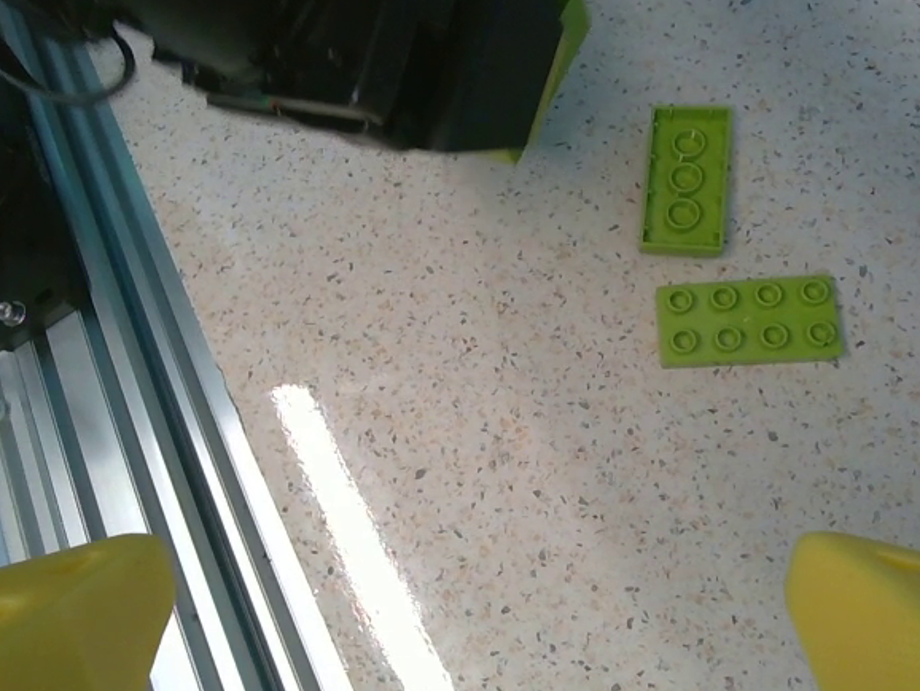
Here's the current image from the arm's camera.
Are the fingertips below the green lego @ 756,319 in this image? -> Yes.
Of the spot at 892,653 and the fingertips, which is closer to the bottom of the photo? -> The spot at 892,653 is closer to the bottom edge than the fingertips.
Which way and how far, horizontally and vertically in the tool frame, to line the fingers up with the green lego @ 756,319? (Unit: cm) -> You'd move 10.7cm right and 2.7cm down.
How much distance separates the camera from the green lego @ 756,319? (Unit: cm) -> Roughly 23.4cm from the viewpoint.
